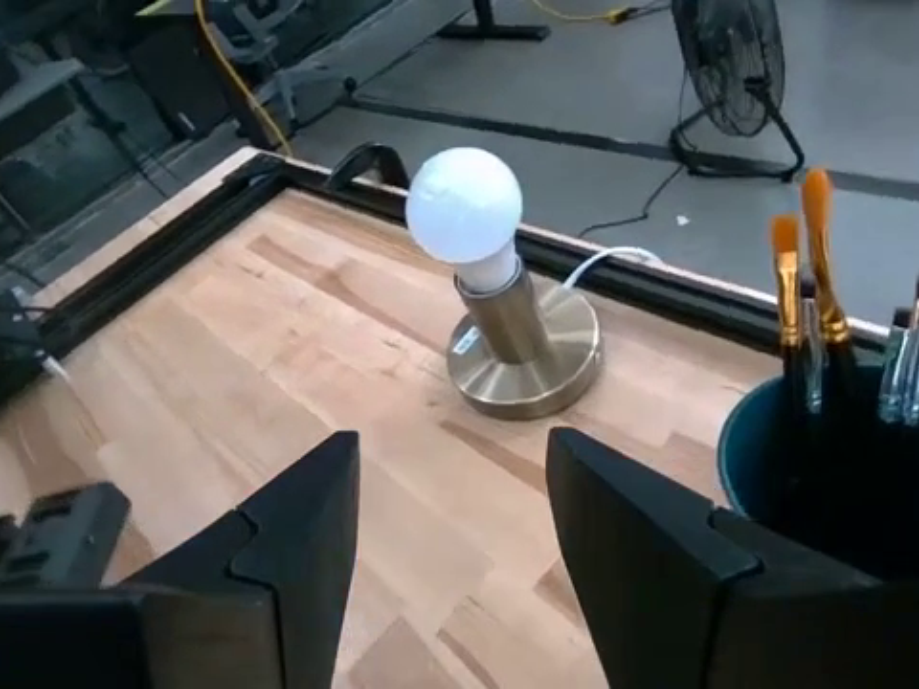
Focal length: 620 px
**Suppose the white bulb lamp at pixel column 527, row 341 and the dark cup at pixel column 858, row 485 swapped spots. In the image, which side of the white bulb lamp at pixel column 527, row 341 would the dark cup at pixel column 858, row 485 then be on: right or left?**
left

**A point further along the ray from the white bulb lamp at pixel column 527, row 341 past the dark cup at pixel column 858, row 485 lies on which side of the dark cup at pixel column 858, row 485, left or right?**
right

